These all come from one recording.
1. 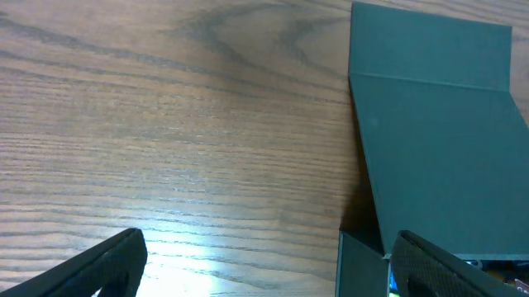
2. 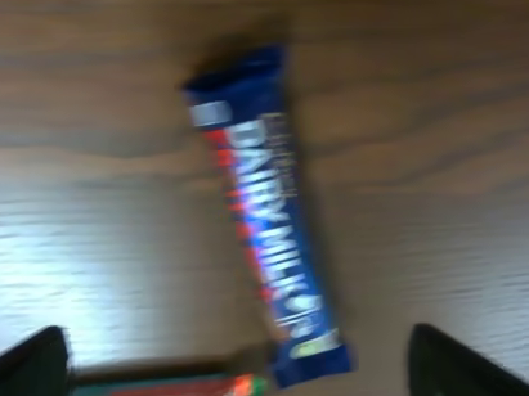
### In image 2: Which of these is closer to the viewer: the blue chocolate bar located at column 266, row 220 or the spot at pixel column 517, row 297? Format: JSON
{"result": "blue chocolate bar located at column 266, row 220"}

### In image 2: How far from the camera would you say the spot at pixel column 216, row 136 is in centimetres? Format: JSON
{"result_cm": 15.3}

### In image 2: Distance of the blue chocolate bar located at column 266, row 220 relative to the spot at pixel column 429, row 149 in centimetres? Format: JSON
{"result_cm": 8.2}

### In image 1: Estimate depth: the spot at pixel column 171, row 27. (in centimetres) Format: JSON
{"result_cm": 25.7}

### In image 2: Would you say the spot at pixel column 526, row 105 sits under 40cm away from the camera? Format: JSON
{"result": true}

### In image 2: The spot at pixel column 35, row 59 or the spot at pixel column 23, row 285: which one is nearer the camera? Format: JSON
{"result": "spot at pixel column 35, row 59"}

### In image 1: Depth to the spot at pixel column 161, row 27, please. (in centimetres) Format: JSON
{"result_cm": 25.5}

